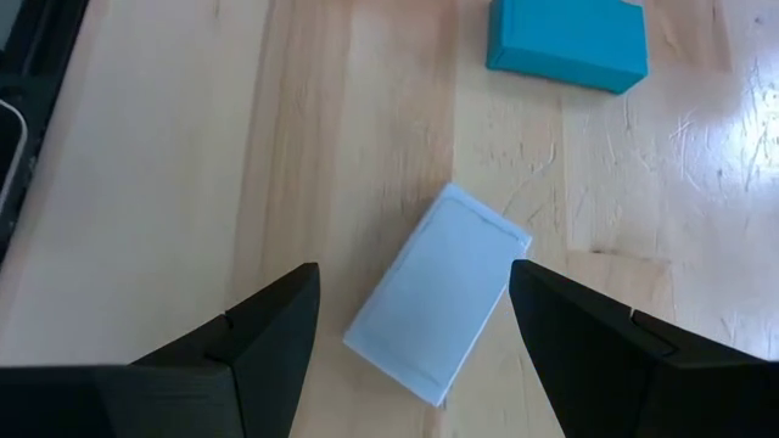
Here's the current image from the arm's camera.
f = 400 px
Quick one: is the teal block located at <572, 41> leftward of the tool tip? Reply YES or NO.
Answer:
NO
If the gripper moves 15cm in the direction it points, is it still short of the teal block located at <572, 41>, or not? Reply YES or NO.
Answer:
NO
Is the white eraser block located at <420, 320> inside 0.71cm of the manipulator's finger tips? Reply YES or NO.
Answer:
NO
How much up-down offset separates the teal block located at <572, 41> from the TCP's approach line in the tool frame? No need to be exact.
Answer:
up: 7cm
